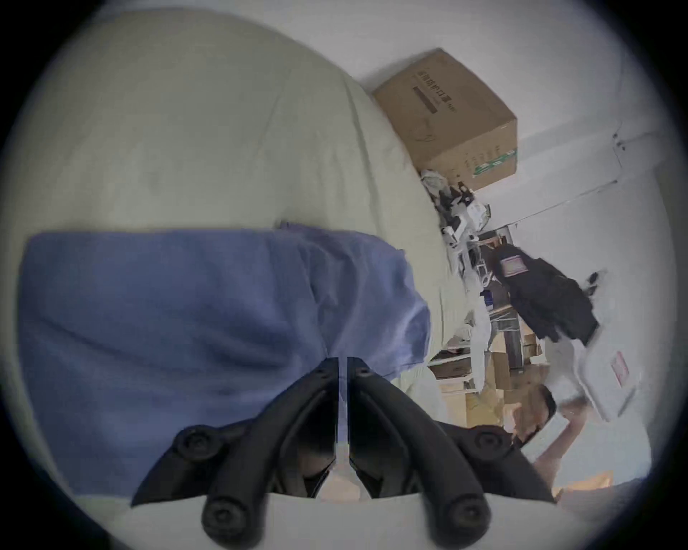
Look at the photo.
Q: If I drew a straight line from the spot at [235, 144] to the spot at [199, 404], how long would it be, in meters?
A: approx 0.233 meters
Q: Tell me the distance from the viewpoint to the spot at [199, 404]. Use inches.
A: The depth is 3.5 inches.
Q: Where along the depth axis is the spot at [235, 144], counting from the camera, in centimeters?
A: 16.6 centimeters from the camera.
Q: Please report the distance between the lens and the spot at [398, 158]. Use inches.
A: Around 22.6 inches.
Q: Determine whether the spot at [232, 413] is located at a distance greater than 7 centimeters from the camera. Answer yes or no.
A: Yes.
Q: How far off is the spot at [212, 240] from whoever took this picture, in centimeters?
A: The depth is 13.0 centimeters.
